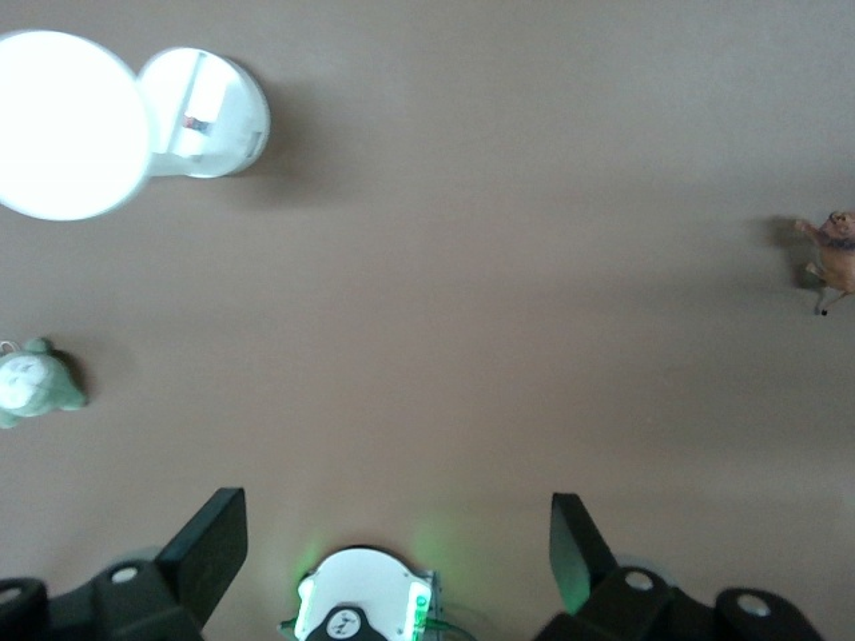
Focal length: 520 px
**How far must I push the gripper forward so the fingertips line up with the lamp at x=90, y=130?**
17.7 cm

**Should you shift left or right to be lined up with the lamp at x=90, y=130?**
left

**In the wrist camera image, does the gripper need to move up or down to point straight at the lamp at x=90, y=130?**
up

